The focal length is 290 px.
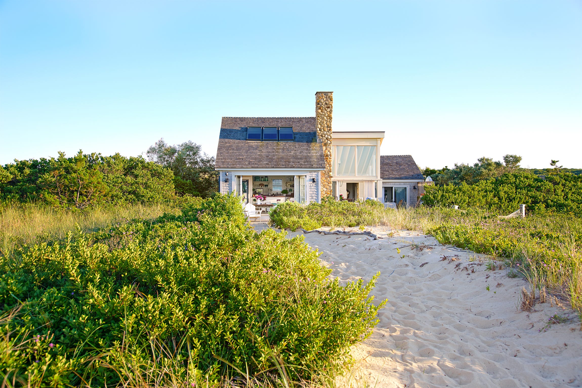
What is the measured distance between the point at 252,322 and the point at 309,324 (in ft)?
1.47

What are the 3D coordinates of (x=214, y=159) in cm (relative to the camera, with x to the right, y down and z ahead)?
(-633, -286, 2388)

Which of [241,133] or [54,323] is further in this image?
[241,133]

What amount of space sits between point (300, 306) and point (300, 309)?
3.2 inches

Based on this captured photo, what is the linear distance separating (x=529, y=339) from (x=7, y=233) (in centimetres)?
865

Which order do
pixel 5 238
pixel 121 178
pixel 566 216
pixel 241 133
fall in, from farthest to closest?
pixel 241 133 → pixel 121 178 → pixel 566 216 → pixel 5 238

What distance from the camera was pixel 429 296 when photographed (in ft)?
13.6

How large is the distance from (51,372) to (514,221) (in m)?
10.3

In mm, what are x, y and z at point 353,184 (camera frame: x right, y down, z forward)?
(4993, -726, 22938)

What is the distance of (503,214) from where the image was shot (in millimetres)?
12594

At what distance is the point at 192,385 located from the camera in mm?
1792

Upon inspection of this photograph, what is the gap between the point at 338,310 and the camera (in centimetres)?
253

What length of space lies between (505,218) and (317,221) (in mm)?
6182

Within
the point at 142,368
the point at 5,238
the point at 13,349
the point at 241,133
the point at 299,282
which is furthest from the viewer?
the point at 241,133

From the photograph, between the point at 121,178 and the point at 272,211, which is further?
the point at 121,178

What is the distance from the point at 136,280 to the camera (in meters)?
3.07

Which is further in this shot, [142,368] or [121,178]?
[121,178]

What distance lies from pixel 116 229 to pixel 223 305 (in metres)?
4.32

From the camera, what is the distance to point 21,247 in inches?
156

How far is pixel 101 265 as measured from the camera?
2924mm

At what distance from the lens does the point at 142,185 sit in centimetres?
1566

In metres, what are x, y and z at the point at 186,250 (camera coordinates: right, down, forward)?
(-1.31, 0.71, 3.62)

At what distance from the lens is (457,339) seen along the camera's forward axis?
3000 millimetres
